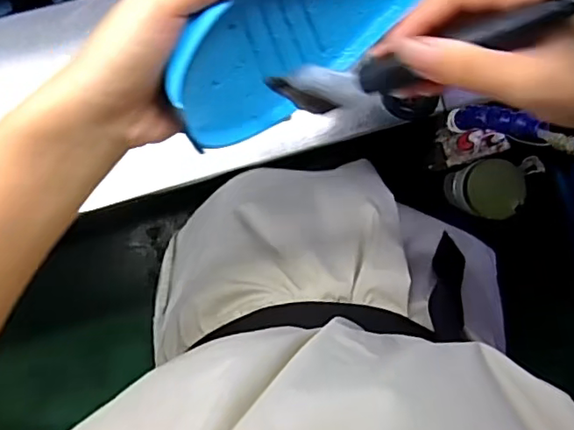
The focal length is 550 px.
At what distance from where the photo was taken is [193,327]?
0.433 meters

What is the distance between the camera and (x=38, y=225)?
286 mm

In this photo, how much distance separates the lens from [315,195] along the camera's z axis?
1.604 feet

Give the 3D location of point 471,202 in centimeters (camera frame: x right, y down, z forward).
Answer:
(22.9, -1.6, 66.9)

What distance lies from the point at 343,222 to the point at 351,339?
0.538 ft

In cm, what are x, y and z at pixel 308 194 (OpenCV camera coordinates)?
(2.1, -2.0, 49.2)

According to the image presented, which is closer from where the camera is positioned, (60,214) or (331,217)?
(60,214)

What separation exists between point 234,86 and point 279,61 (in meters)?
0.035

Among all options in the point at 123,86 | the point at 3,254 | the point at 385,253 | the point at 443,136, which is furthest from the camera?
the point at 443,136

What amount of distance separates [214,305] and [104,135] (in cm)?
18.8

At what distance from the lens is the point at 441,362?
0.866 feet

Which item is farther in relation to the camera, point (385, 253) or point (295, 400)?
point (385, 253)

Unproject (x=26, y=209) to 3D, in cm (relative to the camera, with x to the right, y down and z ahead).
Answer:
(-12.0, -0.5, 27.6)

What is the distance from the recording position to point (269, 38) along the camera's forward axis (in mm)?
300

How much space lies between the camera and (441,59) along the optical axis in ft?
0.719

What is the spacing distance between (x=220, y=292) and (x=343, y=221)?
0.109 metres

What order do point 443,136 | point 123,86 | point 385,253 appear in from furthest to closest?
1. point 443,136
2. point 385,253
3. point 123,86

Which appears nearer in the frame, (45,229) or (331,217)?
(45,229)

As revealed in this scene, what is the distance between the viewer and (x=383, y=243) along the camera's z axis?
424 millimetres

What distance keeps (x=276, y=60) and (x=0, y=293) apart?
0.606 ft

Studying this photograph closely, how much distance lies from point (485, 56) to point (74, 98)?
178mm

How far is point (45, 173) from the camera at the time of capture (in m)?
0.271

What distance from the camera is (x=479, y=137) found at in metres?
0.697
